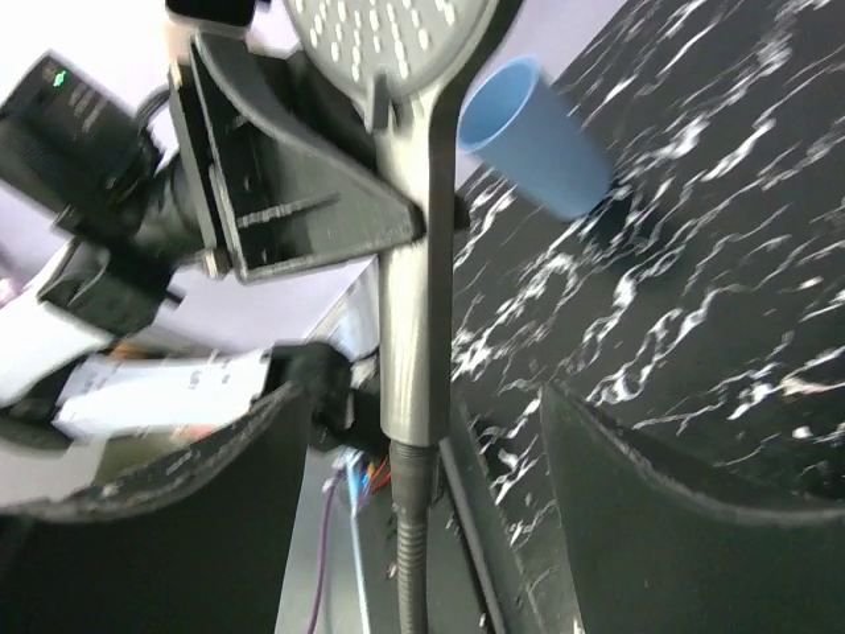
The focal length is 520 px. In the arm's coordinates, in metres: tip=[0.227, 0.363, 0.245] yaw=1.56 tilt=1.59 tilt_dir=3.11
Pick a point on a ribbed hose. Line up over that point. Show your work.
Ribbed hose: pixel (412, 462)
Spot straight below the gripper: (730, 560)
Gap right in the image ≈ -0.056 m
Gap up in the image ≈ 0.014 m
Image right, in the arm's axes = (cos(yaw), sin(yaw)) = (cos(1.56), sin(1.56)) = (0.011, 1.000)
Image up, in the arm's axes = (-sin(yaw), cos(yaw)) = (-1.000, 0.011)
Move = gap right × image right + gap up × image up = -0.056 × (0.011, 1.000) + 0.014 × (-1.000, 0.011) = (-0.015, -0.056) m
Target = tip + move = (0.227, 0.363) + (-0.015, -0.056) = (0.212, 0.307) m
Distance to move = √((-0.015)² + (-0.056)²) = 0.058 m
Lined up before the move (within 0.02 m)? 0.058 ≥ 0.02, so no
